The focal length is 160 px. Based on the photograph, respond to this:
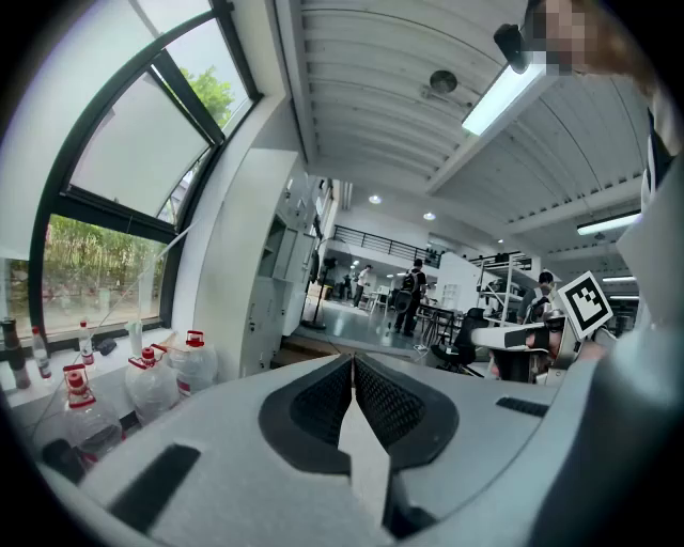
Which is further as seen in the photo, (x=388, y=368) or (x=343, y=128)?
(x=343, y=128)

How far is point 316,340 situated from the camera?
211.3cm

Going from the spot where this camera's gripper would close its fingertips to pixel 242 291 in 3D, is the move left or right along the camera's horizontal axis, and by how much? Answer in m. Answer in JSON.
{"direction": "left", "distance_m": 0.650}

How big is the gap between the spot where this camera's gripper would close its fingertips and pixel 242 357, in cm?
114.0

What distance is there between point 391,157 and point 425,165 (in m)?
0.51

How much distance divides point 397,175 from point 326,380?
2.83 metres

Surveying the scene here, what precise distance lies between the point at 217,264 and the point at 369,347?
211.7cm

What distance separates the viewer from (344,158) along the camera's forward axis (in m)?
2.26

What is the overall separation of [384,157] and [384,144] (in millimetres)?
257

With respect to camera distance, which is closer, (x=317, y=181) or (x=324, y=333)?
(x=324, y=333)

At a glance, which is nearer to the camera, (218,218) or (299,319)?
(218,218)

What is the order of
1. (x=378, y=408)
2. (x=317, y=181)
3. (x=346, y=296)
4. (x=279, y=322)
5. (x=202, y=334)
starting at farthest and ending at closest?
(x=346, y=296) > (x=317, y=181) > (x=279, y=322) > (x=202, y=334) > (x=378, y=408)

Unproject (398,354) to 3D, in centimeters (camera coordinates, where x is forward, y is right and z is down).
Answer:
(225.3, 77.8, 122.8)

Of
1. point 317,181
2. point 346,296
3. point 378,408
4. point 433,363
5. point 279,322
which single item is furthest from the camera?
point 346,296

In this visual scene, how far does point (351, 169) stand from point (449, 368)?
133.42 inches

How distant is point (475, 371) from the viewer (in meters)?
1.94

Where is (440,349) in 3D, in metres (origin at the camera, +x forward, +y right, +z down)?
(1.998, 1.341, 1.091)

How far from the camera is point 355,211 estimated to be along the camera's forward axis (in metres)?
4.87

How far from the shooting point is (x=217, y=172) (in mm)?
922

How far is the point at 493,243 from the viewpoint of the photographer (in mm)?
4361

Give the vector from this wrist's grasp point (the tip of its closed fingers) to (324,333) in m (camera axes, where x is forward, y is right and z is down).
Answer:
(2.117, -0.333, 0.812)

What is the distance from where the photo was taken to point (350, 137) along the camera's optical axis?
70.67 inches

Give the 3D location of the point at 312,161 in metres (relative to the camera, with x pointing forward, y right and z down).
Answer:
(2.205, -0.538, -1.758)

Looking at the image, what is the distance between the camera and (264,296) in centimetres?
109.5

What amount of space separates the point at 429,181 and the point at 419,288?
6.715 ft

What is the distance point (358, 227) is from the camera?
15.888 feet

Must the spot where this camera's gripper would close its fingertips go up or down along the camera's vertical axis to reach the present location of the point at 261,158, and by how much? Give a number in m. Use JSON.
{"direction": "up", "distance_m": 0.894}
